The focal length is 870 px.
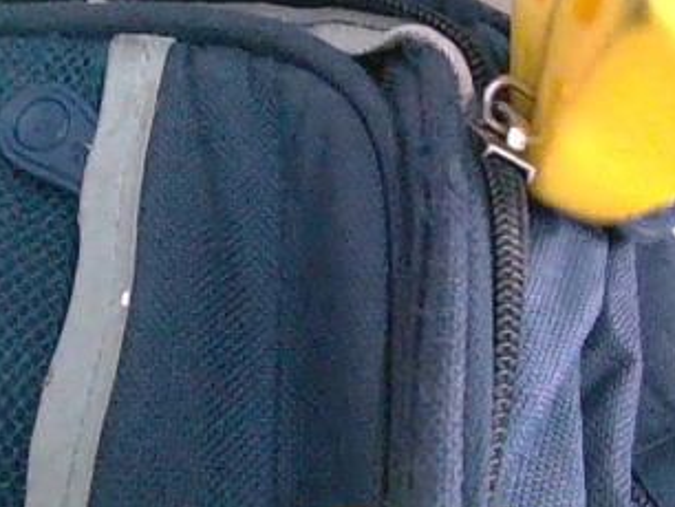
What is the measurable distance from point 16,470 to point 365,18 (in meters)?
0.08

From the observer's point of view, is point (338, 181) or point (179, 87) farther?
point (179, 87)

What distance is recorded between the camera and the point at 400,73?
0.12 m

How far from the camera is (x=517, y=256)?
98 millimetres

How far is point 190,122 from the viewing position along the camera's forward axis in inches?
5.54

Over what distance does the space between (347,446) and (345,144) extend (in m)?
0.04

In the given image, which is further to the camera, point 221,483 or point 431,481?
point 221,483

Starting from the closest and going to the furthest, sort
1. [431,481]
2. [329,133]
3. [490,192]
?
[431,481]
[490,192]
[329,133]

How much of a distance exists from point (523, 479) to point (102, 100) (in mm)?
92

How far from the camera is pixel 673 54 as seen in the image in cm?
9.2

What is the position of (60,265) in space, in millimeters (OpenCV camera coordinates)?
(-42, 2, 138)

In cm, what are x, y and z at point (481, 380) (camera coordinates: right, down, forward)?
(1.5, 1.3, 8.6)

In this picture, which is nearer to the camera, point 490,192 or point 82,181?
point 490,192

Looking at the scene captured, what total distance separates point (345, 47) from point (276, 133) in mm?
17

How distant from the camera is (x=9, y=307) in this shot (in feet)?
0.45

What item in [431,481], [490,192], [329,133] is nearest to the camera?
[431,481]

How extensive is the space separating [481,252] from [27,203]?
81 mm

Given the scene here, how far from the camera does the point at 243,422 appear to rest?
0.12 m

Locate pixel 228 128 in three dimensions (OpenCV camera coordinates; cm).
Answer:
(-1.7, -1.9, 13.7)

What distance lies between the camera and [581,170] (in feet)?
0.38

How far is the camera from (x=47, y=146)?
0.14 metres

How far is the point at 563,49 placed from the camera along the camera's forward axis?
10.9cm
